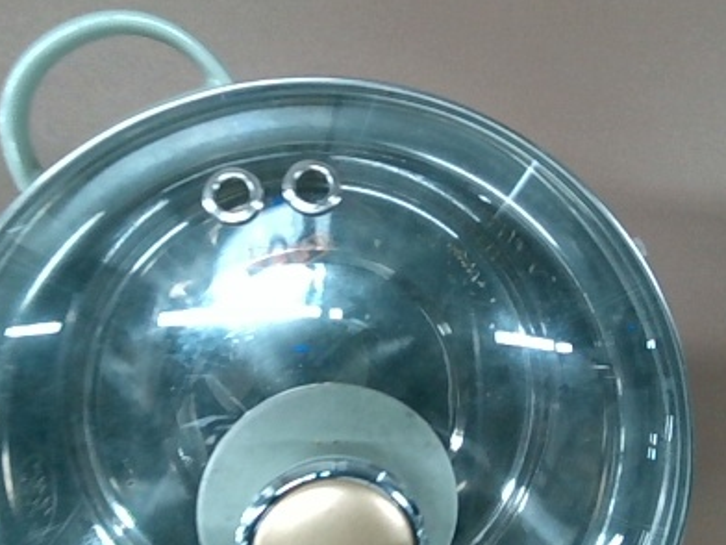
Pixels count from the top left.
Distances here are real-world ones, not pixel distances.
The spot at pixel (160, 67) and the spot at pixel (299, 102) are 0.170 m apart.
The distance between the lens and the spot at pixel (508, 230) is 0.200 m.
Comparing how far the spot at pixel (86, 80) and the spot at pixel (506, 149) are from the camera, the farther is the spot at pixel (86, 80).
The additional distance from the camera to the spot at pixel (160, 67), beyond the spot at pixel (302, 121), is 0.142 m.
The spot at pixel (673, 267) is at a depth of 0.364 m.
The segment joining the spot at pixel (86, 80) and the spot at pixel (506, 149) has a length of 0.223 m.
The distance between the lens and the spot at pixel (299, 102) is 0.192 m.
